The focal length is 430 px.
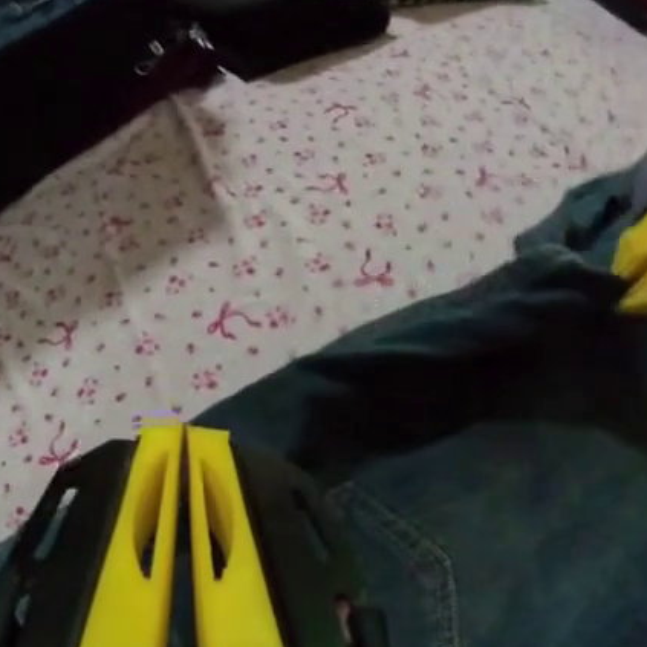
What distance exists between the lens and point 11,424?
0.773ft

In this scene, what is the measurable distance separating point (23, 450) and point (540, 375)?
0.322 m

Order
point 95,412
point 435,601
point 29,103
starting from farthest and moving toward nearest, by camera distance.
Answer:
point 29,103 → point 95,412 → point 435,601

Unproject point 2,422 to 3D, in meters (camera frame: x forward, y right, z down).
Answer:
(0.236, -0.221, 0.061)

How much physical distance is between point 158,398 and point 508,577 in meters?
0.217

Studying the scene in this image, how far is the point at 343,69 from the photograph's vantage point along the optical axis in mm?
428

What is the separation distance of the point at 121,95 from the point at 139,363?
0.988ft

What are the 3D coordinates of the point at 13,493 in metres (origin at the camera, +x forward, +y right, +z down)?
(0.210, -0.197, 0.103)

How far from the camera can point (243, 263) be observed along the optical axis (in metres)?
0.293

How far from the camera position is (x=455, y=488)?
203mm

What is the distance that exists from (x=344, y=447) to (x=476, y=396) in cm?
7.7

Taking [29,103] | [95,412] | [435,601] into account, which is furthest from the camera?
[29,103]

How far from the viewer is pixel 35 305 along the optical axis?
0.288 m

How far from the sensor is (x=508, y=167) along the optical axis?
1.125 feet

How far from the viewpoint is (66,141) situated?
369 mm

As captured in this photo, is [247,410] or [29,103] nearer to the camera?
[247,410]

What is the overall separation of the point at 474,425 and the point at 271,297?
14.3 centimetres

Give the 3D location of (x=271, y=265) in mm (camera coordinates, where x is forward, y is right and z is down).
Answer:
(292, -33, -39)

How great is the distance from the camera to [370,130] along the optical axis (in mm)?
367

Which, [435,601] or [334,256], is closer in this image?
[435,601]

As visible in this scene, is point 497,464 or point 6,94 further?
point 6,94

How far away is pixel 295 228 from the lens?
30.8cm

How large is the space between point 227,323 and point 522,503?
0.645ft
